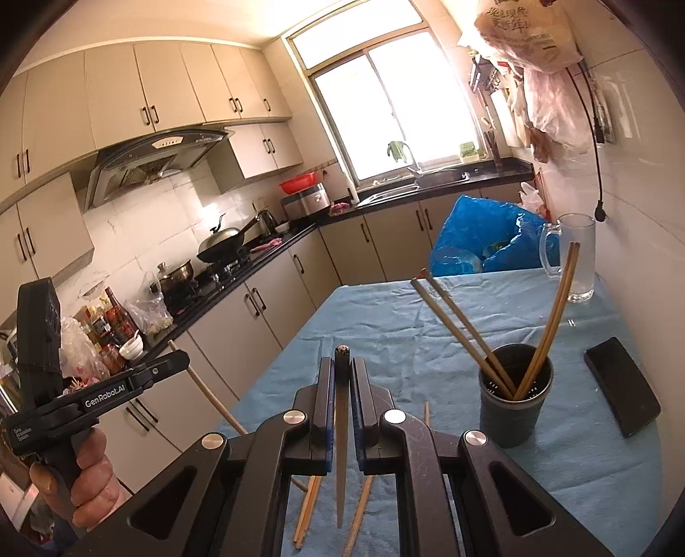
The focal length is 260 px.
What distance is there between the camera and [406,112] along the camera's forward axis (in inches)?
64.22

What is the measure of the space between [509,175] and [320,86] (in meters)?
1.729

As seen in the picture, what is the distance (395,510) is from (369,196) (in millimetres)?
2095

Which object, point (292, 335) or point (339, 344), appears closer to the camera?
point (339, 344)

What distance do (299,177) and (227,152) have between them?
649 mm

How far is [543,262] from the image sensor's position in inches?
15.65

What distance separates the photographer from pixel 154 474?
0.687m

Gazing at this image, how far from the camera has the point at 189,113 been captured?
3.561 feet

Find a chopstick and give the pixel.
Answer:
(342, 428)

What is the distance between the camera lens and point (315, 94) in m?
1.782

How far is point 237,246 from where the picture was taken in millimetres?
1429

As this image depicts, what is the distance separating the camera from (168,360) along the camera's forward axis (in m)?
0.182

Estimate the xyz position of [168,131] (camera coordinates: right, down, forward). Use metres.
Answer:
(-0.873, -0.854, 0.946)

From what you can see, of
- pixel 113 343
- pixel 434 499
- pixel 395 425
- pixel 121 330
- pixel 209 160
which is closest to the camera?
pixel 434 499

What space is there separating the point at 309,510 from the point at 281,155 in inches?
87.14

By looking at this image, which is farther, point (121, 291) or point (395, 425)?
point (121, 291)

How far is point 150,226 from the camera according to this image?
4.157 ft

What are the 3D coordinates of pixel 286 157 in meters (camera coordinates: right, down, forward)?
(-0.426, -1.153, 1.941)
